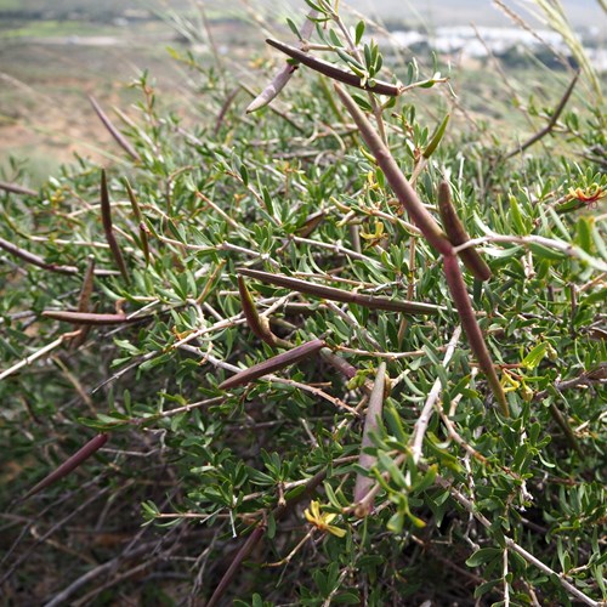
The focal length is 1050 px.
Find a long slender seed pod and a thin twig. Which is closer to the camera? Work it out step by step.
Long slender seed pod: at (341, 293), depth ≈ 46.3 cm
Thin twig: at (431, 401), depth ≈ 41.3 cm
Comparison: 41.3 < 46.3
Closer to the camera: thin twig
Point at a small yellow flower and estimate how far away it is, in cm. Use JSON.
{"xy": [322, 520], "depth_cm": 41.4}
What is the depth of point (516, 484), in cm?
47.8
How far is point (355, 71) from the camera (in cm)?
47.0
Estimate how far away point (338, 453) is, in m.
0.49
